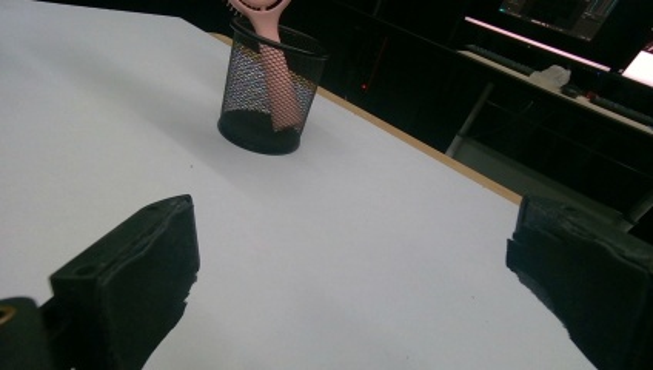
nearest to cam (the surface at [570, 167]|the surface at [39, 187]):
surface at [39, 187]
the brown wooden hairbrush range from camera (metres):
can't see any brown wooden hairbrush
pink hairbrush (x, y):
[265, 51]
